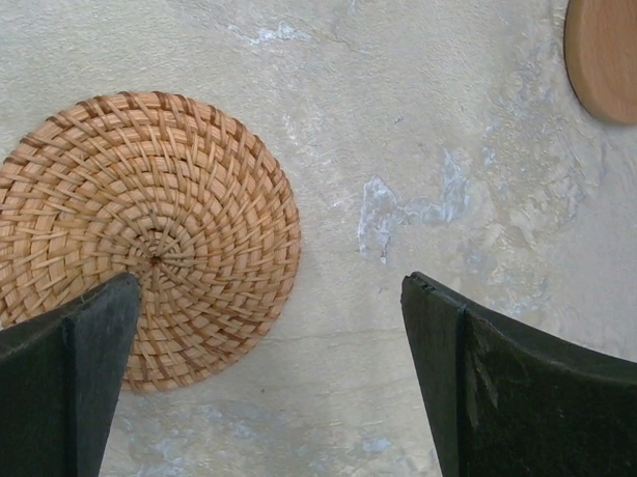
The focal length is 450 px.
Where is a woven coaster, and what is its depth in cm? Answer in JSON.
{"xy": [148, 208], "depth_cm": 15.2}
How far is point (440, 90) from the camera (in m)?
0.184
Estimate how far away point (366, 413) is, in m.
0.210
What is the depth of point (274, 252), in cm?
17.1
